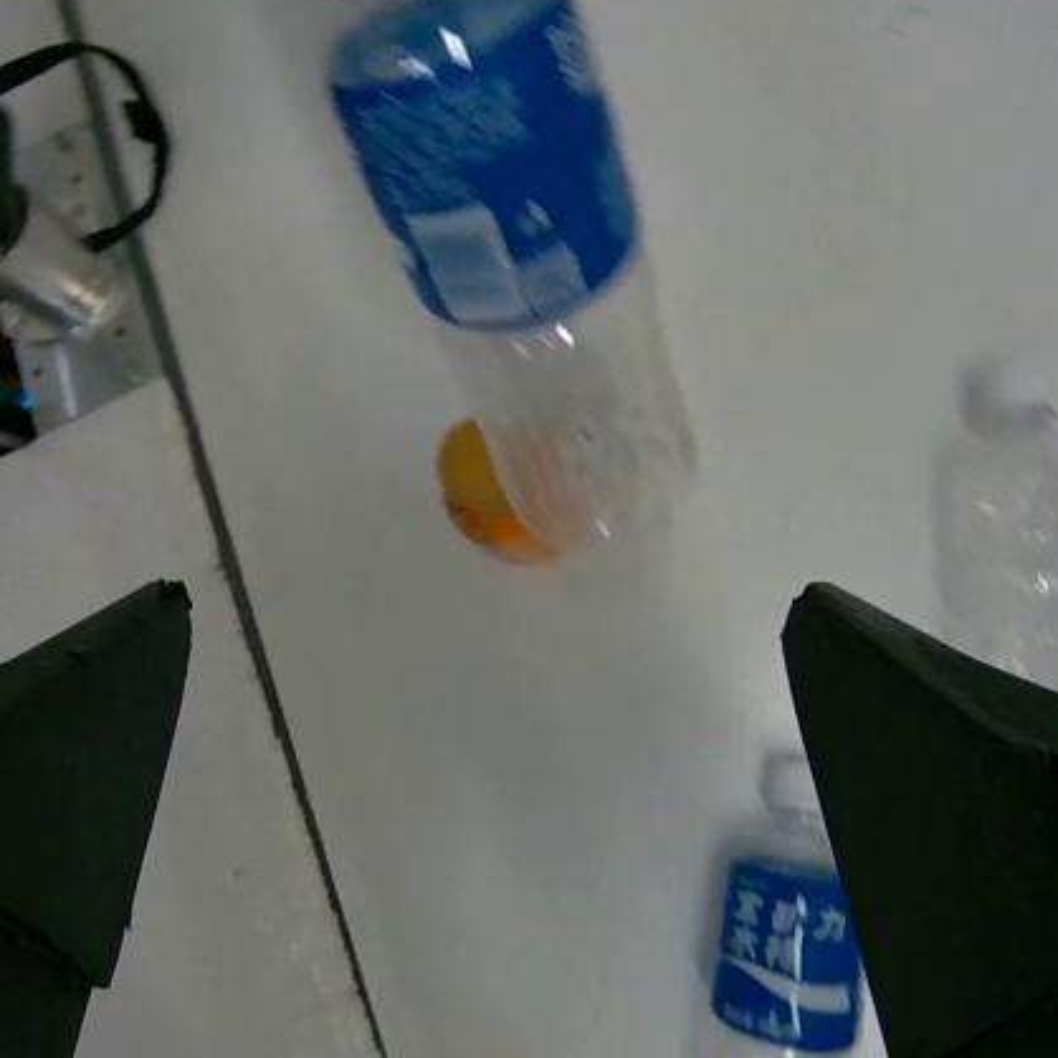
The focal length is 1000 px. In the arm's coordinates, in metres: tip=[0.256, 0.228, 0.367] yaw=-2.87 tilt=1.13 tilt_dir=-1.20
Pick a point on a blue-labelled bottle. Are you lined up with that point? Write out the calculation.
Blue-labelled bottle: at (472, 107)
Going straight down, the gripper lands at: (649, 692)
Offset right in the image ≈ -0.010 m
Offset up in the image ≈ 0.111 m
Image right, in the arm's axes = (cos(yaw), sin(yaw)) = (cos(-2.87), sin(-2.87)) = (-0.963, -0.268)
Image up, in the arm's axes = (-sin(yaw), cos(yaw)) = (0.268, -0.963)
Move = offset right × image right + offset up × image up = -0.010 × (-0.963, -0.268) + 0.111 × (0.268, -0.963) = (0.039, -0.104) m
New position = tip + move = (0.256, 0.228) + (0.039, -0.104) = (0.295, 0.124) m
Length of the move = √(0.039² + (-0.104)²) = 0.111 m
Lined up (within 0.02 m)? 0.111 ≥ 0.02, so no
